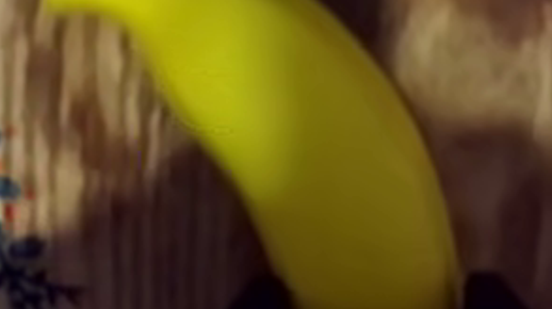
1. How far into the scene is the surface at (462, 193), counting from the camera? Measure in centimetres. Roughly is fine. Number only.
15
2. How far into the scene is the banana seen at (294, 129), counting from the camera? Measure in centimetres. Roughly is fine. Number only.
12
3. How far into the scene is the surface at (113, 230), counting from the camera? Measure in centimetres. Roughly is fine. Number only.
15
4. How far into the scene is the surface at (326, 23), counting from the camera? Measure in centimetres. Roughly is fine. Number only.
12
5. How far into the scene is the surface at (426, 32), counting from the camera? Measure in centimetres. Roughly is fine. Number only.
14
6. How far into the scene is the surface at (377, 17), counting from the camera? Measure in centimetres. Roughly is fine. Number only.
14
